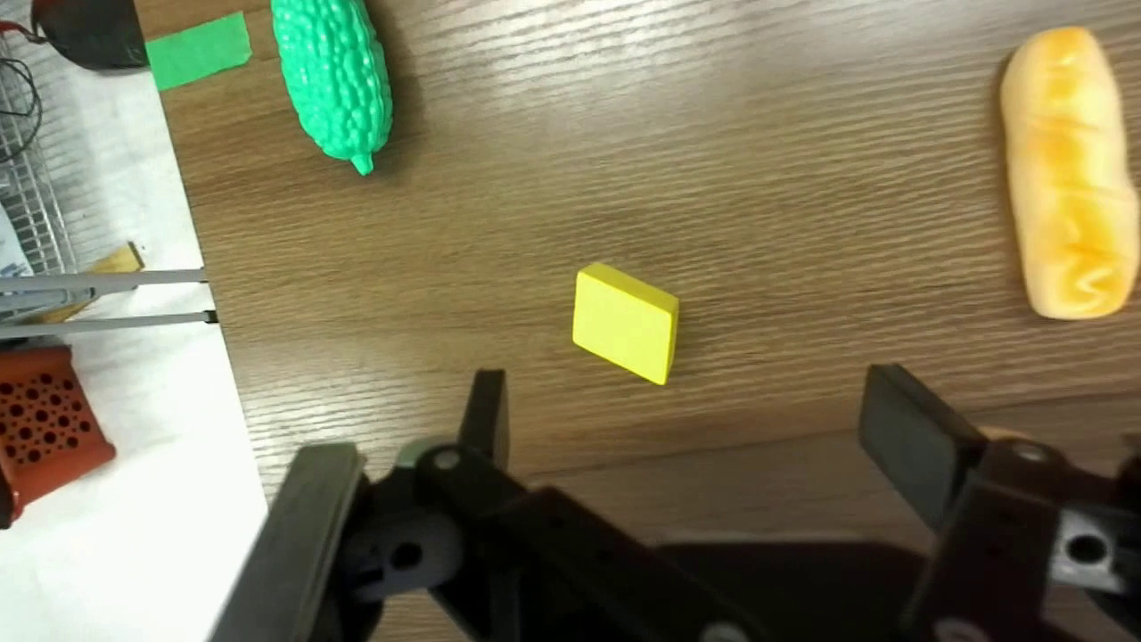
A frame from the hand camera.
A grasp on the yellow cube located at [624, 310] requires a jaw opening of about 48 millimetres.
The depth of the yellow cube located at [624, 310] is 279 millimetres.
